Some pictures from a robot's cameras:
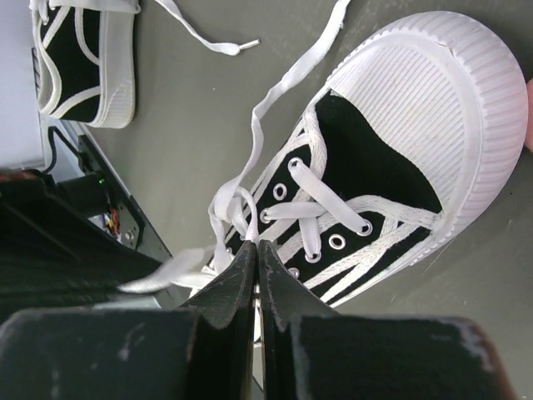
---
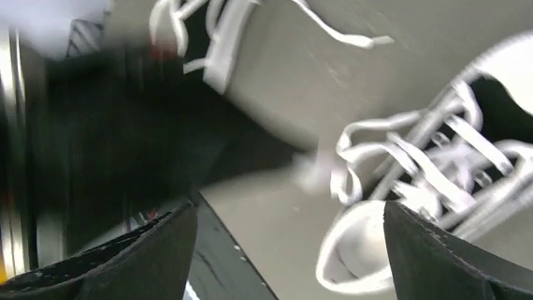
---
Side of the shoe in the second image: right.
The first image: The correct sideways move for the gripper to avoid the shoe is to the right.
